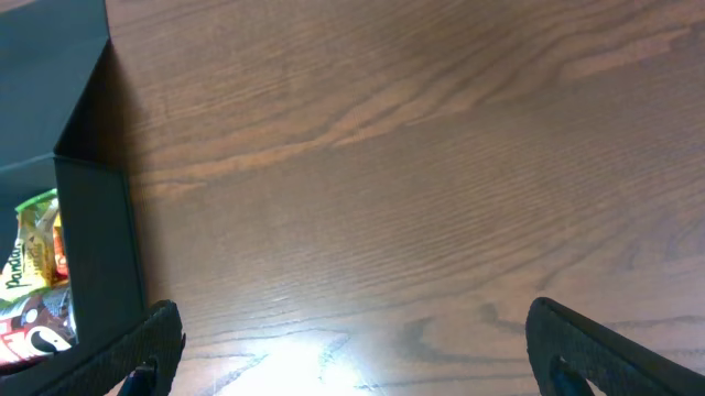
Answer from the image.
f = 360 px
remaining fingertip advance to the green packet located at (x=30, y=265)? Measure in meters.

0.198 m more.

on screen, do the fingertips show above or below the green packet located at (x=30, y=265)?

The fingertips appear below the green packet located at (x=30, y=265) in the frame.

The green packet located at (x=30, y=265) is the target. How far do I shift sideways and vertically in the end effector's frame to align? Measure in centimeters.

Move 29.7 cm to the left and 12.4 cm down.

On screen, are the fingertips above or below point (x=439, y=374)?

In the photo, the fingertips are above point (x=439, y=374).

